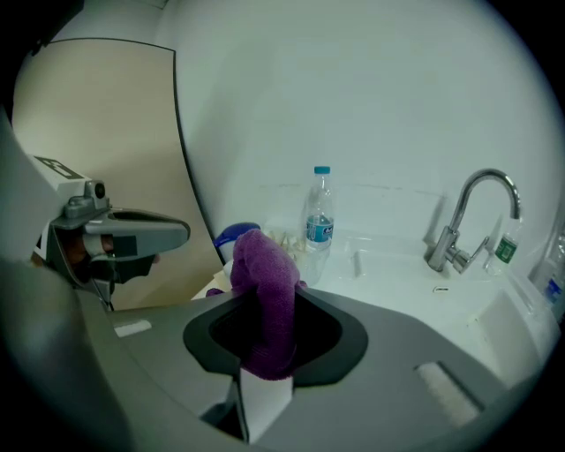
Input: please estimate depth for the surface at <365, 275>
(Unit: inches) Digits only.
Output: 10.3
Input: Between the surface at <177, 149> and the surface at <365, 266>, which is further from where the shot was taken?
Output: surface at <177, 149>
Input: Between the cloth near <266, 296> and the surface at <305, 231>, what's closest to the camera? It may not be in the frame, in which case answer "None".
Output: cloth near <266, 296>
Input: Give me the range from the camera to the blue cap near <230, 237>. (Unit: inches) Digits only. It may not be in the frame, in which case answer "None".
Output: 4.7
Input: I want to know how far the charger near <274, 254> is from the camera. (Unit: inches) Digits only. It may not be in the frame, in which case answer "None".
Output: None
